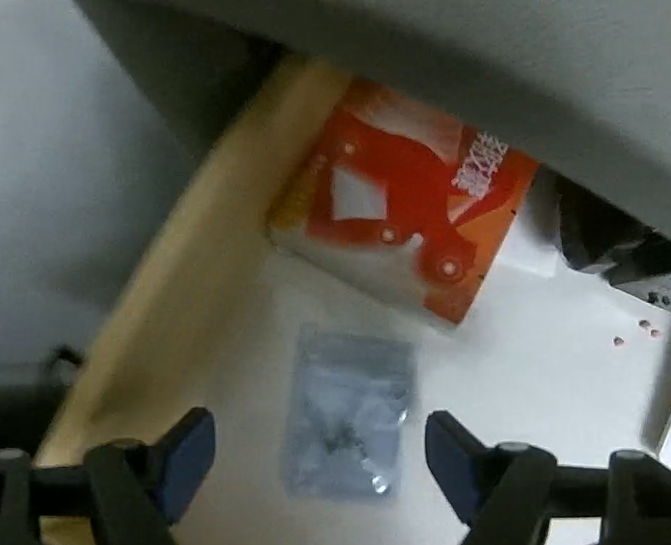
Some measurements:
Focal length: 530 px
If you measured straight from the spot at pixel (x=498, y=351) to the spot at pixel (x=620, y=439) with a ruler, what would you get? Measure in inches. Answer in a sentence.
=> The direct distance between the spot at pixel (x=498, y=351) and the spot at pixel (x=620, y=439) works out to 3.4 inches.
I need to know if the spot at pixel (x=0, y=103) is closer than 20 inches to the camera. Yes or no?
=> yes
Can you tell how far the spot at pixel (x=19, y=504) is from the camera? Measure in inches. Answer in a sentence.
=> The camera sees the spot at pixel (x=19, y=504) at a depth of 2.5 inches.
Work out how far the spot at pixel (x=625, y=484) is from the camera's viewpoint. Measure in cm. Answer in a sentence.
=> The distance between the lens and the spot at pixel (x=625, y=484) is 7.2 centimeters.
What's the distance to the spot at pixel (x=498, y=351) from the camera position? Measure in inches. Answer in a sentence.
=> In this image, the depth of the spot at pixel (x=498, y=351) is roughly 10.0 inches.
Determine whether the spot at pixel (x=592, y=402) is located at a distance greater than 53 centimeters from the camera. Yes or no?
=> no
